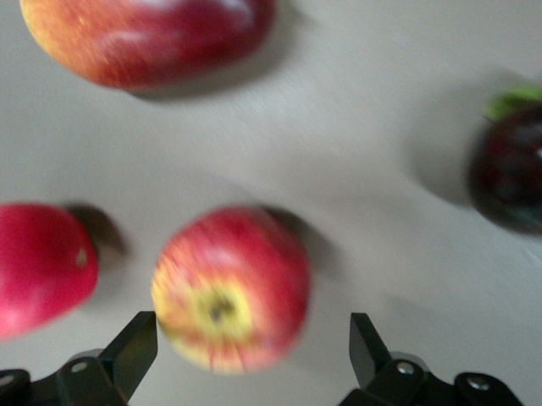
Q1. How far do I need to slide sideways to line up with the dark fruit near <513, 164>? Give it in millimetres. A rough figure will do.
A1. 99 millimetres right

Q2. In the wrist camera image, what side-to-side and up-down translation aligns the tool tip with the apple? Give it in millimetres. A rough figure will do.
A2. 7 millimetres left, 31 millimetres up

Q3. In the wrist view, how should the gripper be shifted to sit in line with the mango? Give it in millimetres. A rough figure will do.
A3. 39 millimetres left, 131 millimetres up

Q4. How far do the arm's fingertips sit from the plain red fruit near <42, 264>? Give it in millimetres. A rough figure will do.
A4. 110 millimetres

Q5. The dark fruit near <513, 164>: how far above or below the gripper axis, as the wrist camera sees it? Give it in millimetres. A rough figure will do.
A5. 81 millimetres up

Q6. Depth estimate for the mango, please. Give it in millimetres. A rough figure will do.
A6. 129 millimetres

